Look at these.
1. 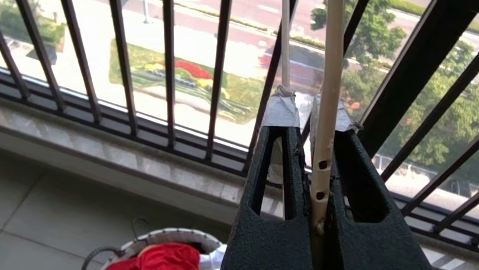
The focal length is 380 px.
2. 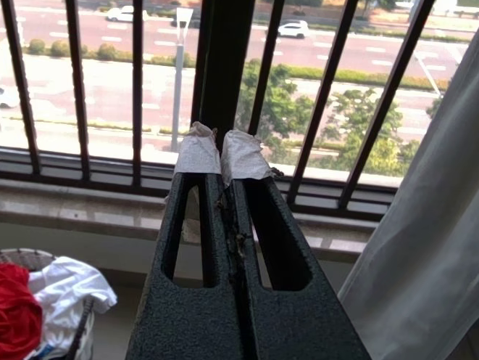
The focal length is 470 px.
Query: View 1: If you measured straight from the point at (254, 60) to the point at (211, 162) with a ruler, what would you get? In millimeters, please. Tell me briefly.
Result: About 437 mm.
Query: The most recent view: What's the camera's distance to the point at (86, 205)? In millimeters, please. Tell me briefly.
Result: Approximately 1123 mm.
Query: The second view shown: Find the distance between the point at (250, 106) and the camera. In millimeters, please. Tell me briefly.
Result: It's roughly 1032 mm from the lens.
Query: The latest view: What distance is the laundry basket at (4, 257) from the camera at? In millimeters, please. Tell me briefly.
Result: Depth: 930 mm.
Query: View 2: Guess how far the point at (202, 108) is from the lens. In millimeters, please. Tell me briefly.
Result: It's about 1011 mm away.
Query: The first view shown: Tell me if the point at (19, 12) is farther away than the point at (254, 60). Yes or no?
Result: yes
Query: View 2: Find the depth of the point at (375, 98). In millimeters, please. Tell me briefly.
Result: The point at (375, 98) sits about 1006 mm away.
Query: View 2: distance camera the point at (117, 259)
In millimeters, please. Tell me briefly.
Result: Approximately 1198 mm.
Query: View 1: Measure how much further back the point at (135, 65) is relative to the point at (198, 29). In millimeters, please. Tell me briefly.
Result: Looks like 185 mm.
